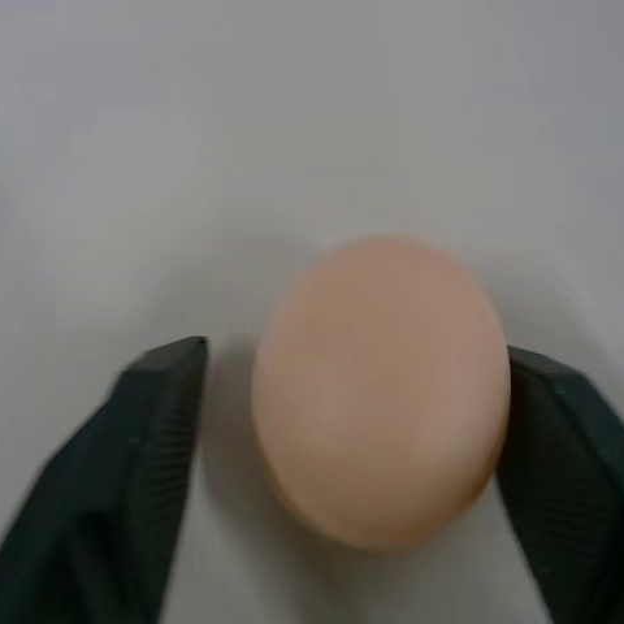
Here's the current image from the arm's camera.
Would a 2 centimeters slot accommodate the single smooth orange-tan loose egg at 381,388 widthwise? No.
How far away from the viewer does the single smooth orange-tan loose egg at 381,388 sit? Approx. 7.6 centimeters.
